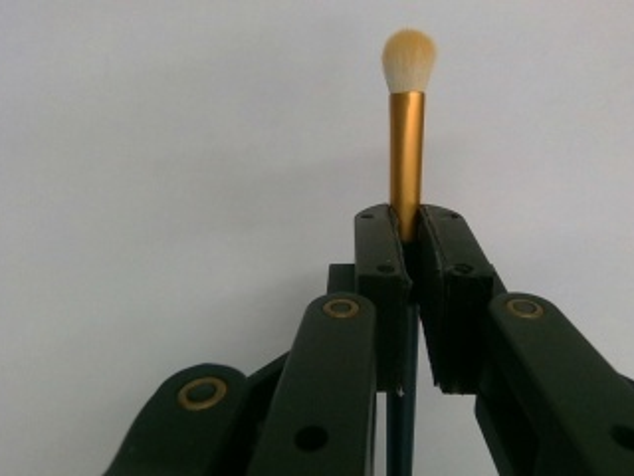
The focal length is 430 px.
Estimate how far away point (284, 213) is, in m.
0.146
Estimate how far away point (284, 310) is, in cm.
14.4
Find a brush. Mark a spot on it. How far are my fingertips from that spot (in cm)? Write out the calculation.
Where the fingertips would meet: at (400, 245), depth ≈ 11.2 cm
Brush: at (411, 46), depth ≈ 10.2 cm
Ahead = object depth − fingertip depth = 10.2 − 11.2 = -1.0 cm
Right of the fingertips ≈ 0.2 cm
Down from the fingertips ≈ -4.8 cm
Total distance = √(ahead² + right² + down²) = √((-1.0)² + 0.2² + (-4.8)²) = 4.9 cm
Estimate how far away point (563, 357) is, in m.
0.062
